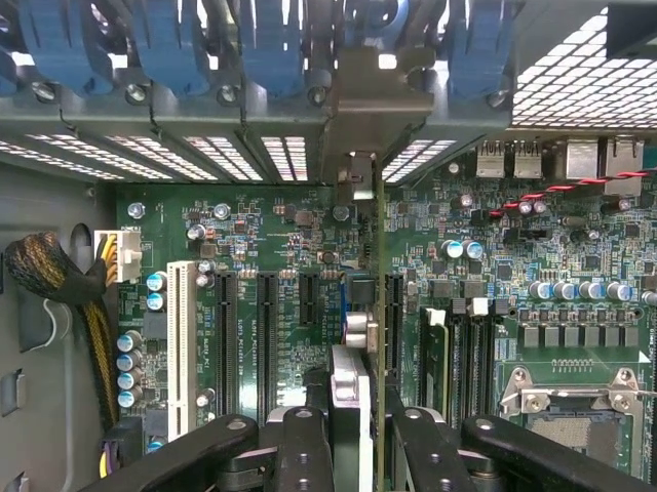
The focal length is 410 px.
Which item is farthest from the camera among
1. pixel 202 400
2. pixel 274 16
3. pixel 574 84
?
pixel 202 400

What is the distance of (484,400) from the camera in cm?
20.3

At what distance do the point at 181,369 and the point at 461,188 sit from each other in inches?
6.38

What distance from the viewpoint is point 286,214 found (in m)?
0.200

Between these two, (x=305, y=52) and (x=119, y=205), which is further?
(x=119, y=205)

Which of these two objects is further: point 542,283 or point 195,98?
point 542,283

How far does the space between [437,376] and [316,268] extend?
0.075 metres

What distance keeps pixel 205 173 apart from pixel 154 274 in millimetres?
59

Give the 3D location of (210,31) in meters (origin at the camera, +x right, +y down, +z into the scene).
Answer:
(-0.024, -0.045, 0.082)

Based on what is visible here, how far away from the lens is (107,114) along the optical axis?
0.296ft

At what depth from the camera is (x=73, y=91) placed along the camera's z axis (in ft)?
0.290

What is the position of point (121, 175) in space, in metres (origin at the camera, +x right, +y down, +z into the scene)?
(-0.089, -0.033, 0.174)

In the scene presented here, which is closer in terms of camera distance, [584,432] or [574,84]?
[574,84]

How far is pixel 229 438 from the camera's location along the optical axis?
0.092 metres

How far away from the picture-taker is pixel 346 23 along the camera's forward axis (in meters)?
0.081

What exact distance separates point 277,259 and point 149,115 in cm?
11.6

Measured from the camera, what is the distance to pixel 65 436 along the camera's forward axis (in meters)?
0.170

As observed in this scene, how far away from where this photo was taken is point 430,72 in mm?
90

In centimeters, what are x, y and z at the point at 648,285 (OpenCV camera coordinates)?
(16.5, 1.8, 20.5)

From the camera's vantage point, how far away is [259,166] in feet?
0.490

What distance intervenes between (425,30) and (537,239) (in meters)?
0.141

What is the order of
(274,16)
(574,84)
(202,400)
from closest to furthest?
1. (274,16)
2. (574,84)
3. (202,400)
